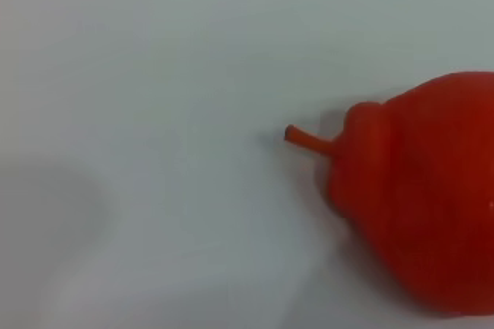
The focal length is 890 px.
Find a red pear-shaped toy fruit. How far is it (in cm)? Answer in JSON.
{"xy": [458, 174], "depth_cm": 28.3}
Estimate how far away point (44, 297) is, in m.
0.258
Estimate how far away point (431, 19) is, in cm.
38.5
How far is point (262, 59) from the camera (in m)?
0.335
